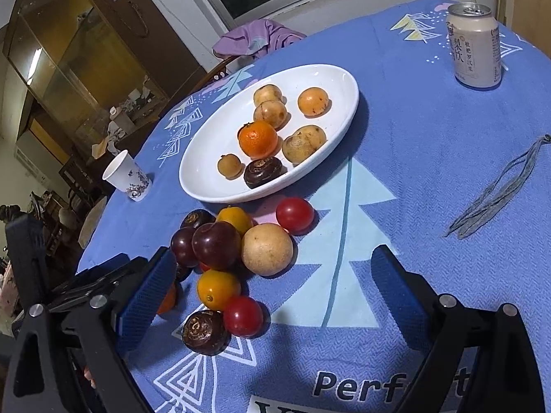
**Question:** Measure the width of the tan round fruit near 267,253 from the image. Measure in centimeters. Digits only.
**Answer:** 4.1

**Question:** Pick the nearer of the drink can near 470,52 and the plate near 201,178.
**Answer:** drink can

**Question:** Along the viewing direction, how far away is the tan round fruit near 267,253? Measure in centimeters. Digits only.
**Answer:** 19.1

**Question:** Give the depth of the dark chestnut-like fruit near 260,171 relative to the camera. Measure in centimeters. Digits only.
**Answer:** 24.7

